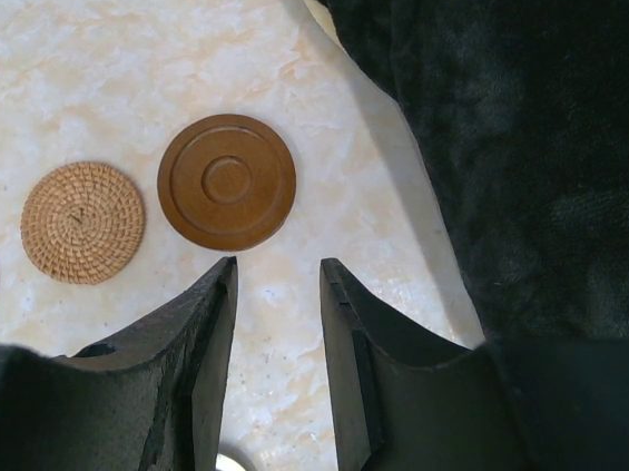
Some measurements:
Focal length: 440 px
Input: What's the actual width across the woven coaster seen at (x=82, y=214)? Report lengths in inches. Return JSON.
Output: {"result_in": 3.9}
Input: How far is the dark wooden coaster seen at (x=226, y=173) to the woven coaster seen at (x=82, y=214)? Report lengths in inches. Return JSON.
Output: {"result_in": 4.7}
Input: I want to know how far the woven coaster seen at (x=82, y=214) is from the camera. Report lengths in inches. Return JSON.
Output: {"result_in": 13.6}
